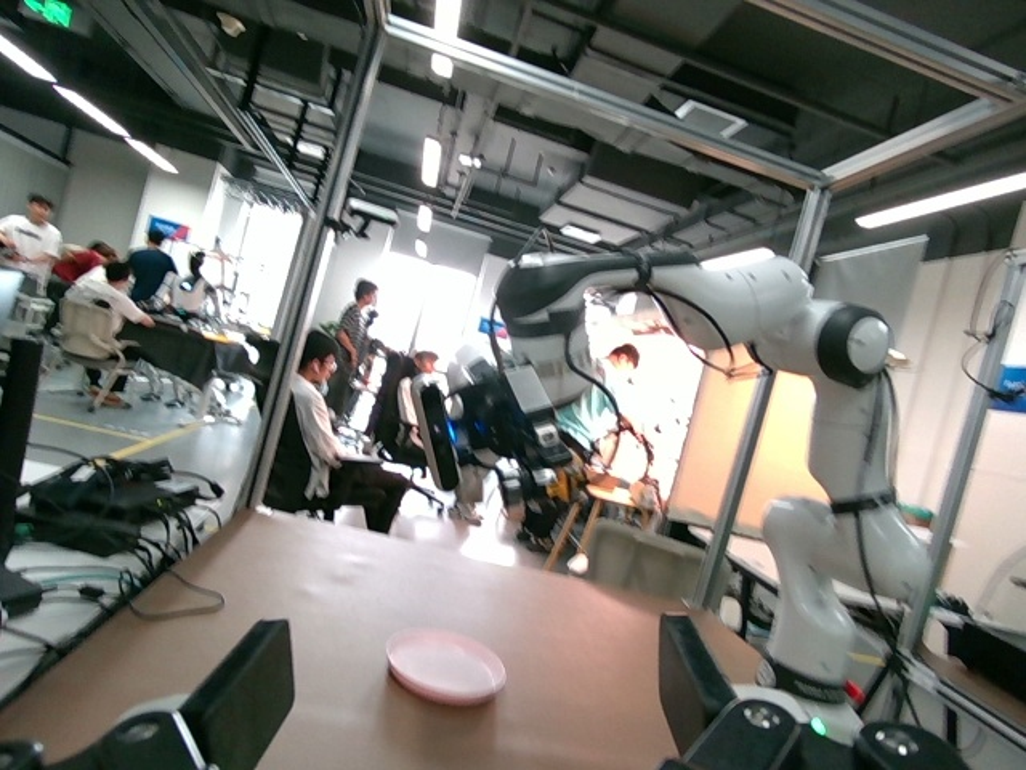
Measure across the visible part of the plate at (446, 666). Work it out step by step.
Real size ≈ 18.3 cm
Opposite edges: (387, 653), (504, 682)
Size in pixels = √((504 − 387)² + (682 − 653)²) = 121 px
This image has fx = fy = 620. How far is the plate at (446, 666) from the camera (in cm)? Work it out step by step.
Depth = focal length × real size ÷ size in pixels = 620 × 18.3 ÷ 121 = 93.8 cm
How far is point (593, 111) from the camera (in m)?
1.534
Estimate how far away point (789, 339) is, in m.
0.826
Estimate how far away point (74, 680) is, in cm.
70.3
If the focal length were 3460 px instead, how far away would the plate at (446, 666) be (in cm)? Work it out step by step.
Depth = focal length × real size ÷ size in pixels = 3460 × 18.3 ÷ 121 = 523.3 cm
